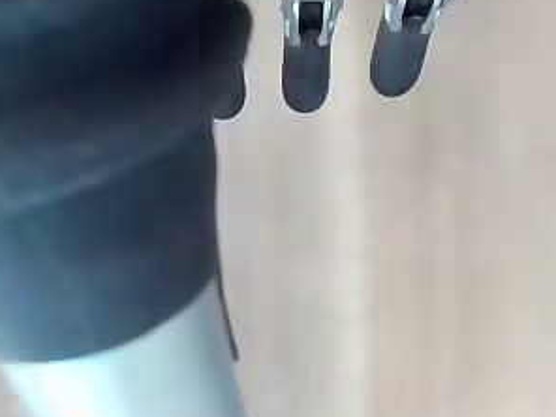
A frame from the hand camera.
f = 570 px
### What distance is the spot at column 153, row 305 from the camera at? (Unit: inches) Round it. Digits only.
3

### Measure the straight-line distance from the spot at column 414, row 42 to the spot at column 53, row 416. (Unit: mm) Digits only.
122

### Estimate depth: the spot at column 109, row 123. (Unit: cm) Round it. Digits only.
5

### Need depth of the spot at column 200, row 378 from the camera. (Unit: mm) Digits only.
113

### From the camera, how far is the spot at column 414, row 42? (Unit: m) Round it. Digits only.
0.15

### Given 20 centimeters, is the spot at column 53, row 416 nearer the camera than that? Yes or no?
Yes.

